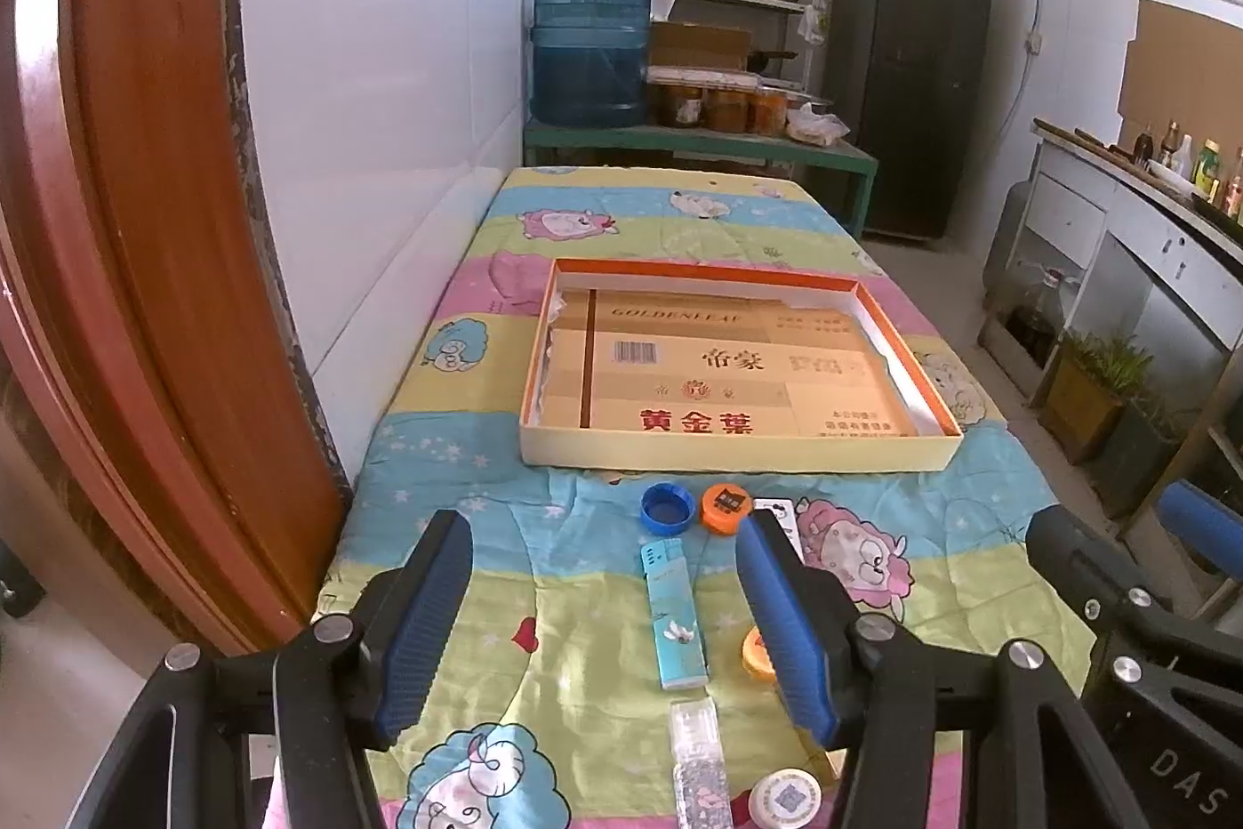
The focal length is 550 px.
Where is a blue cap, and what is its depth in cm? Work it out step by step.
Location: (666, 506)
Edge pixels: (640, 509), (697, 509)
Span in pixels = 697 − 640 = 57 px
Actual span ≈ 3.3 cm
Depth = focal length × actual span / span in pixels = 550 × 3.3 / 57 = 31.8 cm
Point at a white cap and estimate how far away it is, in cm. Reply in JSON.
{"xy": [783, 800], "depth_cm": 16.6}
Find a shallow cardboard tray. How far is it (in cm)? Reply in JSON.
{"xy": [746, 460], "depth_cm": 32.3}
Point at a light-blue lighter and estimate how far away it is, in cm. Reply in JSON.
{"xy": [672, 626], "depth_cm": 23.9}
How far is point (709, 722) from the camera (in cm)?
19.3
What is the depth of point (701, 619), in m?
0.252
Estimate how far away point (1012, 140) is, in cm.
168.1
